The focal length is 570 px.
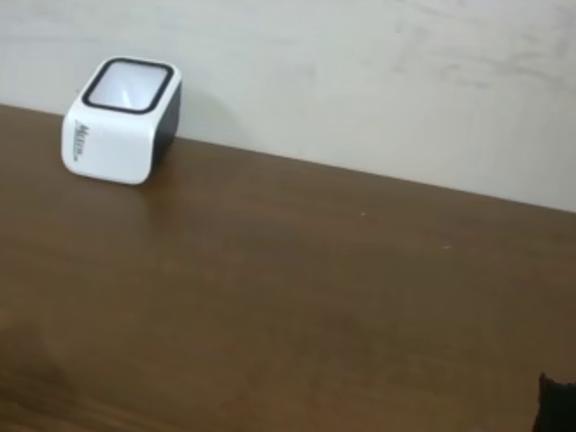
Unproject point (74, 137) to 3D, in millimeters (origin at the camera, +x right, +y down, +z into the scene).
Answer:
(-201, -74, 517)

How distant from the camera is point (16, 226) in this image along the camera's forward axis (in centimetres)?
44.3

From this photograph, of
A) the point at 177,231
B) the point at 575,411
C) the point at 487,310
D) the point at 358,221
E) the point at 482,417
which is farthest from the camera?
the point at 358,221

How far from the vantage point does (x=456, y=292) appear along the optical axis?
0.46 metres

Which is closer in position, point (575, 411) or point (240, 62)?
point (575, 411)

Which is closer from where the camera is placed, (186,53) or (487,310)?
(487,310)

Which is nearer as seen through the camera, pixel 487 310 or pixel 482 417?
pixel 482 417

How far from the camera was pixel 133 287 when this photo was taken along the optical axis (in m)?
0.40

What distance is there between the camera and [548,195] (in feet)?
2.04

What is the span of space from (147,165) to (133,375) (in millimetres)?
242

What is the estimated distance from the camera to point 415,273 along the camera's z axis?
0.47m

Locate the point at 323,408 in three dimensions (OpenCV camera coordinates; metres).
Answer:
(0.019, 0.110, 0.331)

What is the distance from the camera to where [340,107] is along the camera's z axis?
0.61m

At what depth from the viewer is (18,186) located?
19.72 inches

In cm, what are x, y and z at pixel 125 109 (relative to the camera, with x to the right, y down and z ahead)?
(-15.4, -10.1, 52.3)

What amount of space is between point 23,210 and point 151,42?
24.7 centimetres

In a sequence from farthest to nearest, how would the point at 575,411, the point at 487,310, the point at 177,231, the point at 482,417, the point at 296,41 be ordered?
the point at 296,41 > the point at 177,231 > the point at 487,310 > the point at 482,417 > the point at 575,411

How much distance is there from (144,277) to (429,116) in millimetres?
348

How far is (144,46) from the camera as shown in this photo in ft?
2.01

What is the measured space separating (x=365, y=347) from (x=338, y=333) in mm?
20

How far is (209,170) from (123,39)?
0.18 m

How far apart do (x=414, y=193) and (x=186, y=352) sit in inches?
13.41

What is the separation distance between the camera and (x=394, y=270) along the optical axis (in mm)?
472
